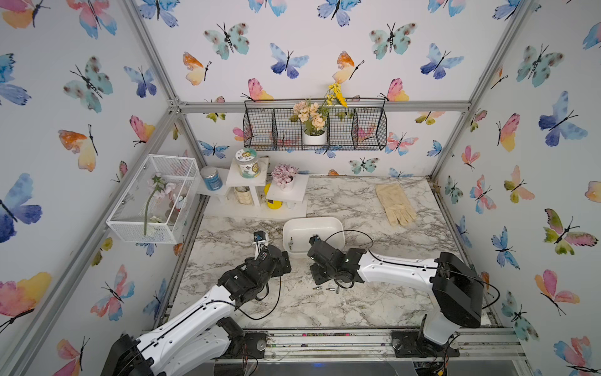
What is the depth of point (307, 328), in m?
0.80
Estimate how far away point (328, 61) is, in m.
0.85
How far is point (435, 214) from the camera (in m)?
1.09
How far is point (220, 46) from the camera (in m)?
0.81
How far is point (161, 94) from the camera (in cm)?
89.1
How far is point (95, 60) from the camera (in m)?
0.64
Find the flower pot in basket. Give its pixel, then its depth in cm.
(311, 117), 82.7 cm
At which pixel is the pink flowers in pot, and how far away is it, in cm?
(284, 175), 88.4 cm
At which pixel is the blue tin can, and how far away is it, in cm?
(213, 180), 92.4 cm
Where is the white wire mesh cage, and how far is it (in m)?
(157, 198), 0.756 m
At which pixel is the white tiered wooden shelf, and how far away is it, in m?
(238, 196), 1.065 m
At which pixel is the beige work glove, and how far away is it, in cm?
(398, 210), 108.9 cm
